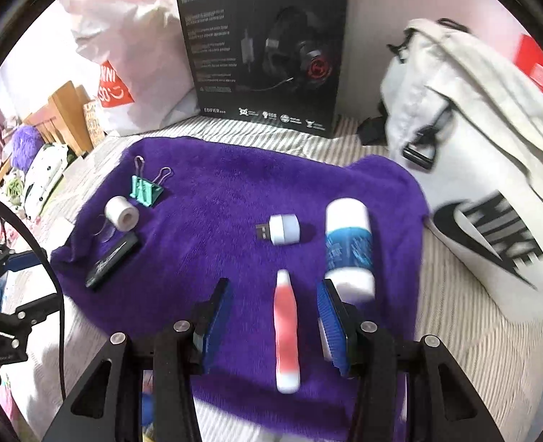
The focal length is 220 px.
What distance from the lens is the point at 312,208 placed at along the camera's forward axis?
0.669 ft

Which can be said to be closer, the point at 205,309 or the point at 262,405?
the point at 205,309

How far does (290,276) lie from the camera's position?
6.74 inches

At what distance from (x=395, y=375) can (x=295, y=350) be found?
9.6 cm

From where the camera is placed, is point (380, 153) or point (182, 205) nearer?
point (182, 205)

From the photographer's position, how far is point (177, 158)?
23.8 cm

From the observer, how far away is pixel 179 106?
297mm

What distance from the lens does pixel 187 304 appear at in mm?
161

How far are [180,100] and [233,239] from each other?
25.4cm

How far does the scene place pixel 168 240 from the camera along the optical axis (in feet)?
0.640

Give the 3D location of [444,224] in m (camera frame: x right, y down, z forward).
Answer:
(0.160, 0.001, 0.159)

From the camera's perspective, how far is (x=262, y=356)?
13.8 centimetres

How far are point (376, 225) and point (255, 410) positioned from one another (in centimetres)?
18.1

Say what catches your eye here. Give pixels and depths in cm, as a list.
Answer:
- pink tube (287, 328): 13.9 cm

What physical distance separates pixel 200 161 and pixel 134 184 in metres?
0.083

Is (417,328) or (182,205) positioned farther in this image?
(182,205)

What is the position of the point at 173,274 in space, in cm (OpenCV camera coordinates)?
(-8.6, 4.6, 17.6)

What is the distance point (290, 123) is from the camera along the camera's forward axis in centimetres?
28.1
